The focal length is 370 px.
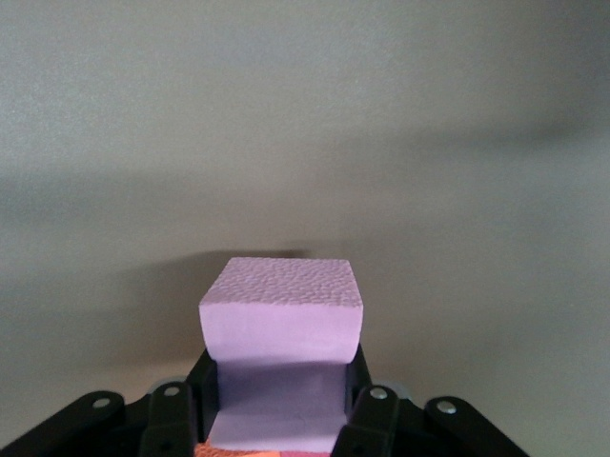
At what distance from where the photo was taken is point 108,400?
4.24 inches

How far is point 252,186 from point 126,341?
0.126 m

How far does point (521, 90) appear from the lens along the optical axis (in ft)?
0.739

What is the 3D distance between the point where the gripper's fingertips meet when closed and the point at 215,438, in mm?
38

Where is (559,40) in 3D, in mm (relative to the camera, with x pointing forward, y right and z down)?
(221, 151, -116)

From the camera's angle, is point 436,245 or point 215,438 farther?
point 436,245

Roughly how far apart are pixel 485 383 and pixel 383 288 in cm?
12.3

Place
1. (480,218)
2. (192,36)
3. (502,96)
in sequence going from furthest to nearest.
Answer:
(480,218) → (502,96) → (192,36)

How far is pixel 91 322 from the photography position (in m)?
0.223

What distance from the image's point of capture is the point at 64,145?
195 millimetres

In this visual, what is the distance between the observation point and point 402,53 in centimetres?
20.9

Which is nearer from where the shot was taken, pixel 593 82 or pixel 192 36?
pixel 192 36

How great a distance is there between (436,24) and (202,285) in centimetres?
20.5

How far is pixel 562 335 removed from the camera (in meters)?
0.282

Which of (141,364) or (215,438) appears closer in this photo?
(215,438)

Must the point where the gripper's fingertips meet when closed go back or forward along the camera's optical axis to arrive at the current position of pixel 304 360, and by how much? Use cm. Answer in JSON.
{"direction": "back", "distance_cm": 3.2}

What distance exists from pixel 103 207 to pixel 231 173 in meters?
0.074

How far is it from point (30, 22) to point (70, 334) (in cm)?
17.1

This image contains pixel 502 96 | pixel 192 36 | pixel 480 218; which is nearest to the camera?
pixel 192 36

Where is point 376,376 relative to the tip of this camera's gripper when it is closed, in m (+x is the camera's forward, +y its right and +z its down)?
(0.102, 0.060, 0.042)

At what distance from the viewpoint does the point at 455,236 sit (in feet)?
0.805

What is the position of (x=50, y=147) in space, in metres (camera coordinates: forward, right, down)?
(0.194, -0.136, -0.045)

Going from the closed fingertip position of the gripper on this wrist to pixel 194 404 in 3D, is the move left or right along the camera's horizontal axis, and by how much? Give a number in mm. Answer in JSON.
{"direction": "left", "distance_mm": 26}

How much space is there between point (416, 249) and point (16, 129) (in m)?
0.238

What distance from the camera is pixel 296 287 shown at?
0.472 ft

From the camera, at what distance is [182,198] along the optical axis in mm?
212

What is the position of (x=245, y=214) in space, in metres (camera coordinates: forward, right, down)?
(0.220, -0.037, -0.011)
